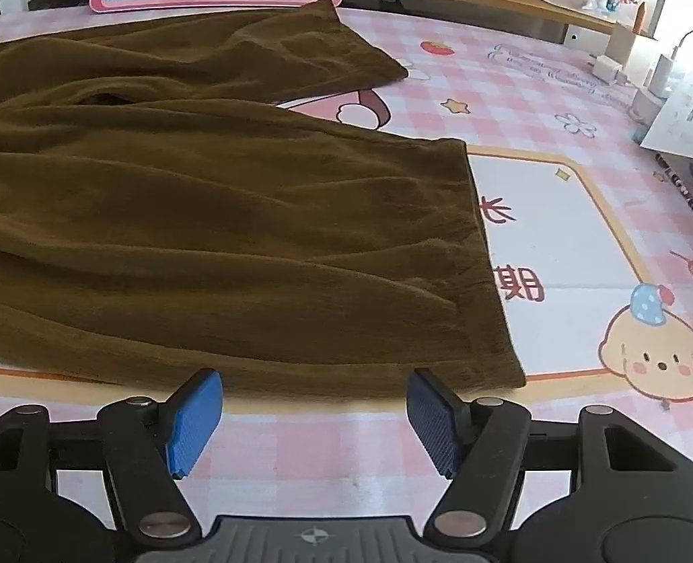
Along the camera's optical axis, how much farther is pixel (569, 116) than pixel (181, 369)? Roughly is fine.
23cm

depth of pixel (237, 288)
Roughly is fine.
24cm

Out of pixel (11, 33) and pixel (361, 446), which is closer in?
pixel (361, 446)

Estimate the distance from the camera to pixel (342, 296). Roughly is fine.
24cm

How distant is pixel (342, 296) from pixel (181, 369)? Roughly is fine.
8cm

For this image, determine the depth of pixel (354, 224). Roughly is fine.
28cm

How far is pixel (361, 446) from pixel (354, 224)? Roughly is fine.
12cm

